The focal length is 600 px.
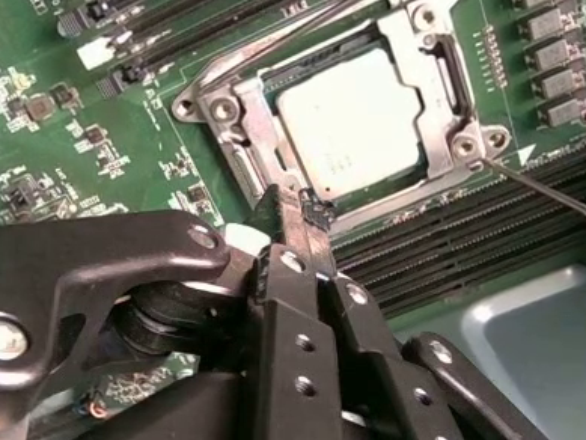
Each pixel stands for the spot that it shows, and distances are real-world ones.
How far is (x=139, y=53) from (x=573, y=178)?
0.16m

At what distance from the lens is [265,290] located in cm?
11.0

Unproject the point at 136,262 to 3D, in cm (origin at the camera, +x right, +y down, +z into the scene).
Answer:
(-2.6, 0.7, 9.7)

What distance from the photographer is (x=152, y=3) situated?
18.4 cm

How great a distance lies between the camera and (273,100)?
19.9 cm

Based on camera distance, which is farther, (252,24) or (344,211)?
(344,211)

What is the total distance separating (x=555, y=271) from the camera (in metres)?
0.24

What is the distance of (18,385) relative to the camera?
65 millimetres

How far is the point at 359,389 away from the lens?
0.336ft

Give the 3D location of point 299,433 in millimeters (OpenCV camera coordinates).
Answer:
(1, 27, 75)

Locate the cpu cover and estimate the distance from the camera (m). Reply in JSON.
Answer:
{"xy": [428, 11], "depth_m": 0.193}

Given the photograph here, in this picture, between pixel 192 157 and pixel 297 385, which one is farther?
pixel 192 157

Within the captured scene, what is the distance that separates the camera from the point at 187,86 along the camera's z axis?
7.83 inches

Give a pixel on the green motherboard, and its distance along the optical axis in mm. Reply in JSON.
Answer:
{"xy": [38, 79], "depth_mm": 193}

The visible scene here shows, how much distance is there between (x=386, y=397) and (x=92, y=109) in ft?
0.49

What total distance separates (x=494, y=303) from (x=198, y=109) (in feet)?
0.46

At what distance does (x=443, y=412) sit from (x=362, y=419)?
0.51 inches

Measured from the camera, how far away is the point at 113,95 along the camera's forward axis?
7.12 inches

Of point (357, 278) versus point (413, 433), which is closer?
point (413, 433)

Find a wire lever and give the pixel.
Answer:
(577,205)
